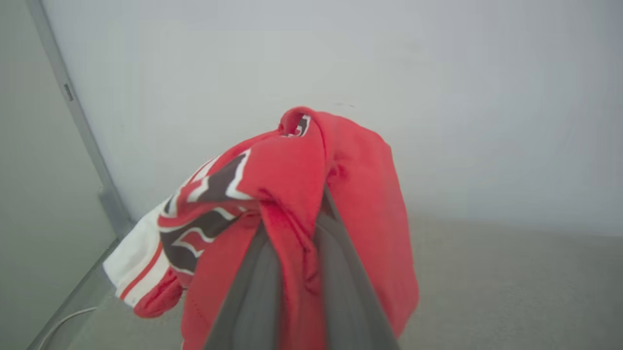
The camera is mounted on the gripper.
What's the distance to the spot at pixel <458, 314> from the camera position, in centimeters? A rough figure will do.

Estimated at 29 centimeters.

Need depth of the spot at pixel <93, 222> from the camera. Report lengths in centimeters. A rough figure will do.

59 centimeters, roughly.

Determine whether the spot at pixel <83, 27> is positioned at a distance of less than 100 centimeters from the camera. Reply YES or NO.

YES.

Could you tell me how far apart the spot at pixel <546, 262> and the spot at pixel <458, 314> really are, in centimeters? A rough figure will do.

The distance is about 23 centimeters.

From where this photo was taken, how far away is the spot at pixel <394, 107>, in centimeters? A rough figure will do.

The depth is 49 centimeters.

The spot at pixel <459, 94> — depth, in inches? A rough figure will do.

Around 18 inches.

